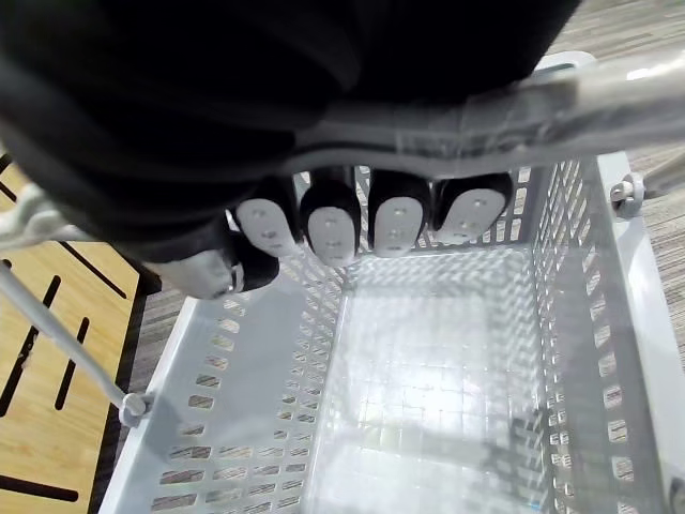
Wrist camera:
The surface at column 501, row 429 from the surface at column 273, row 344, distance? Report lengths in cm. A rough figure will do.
My estimate is 21 cm.
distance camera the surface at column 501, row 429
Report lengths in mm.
It's about 282 mm away.
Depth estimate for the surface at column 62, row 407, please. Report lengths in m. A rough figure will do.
Close to 0.57 m.
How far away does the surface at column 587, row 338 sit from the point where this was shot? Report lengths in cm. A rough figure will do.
Close to 17 cm.
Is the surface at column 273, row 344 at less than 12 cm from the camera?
no
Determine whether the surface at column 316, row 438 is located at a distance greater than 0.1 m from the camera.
yes
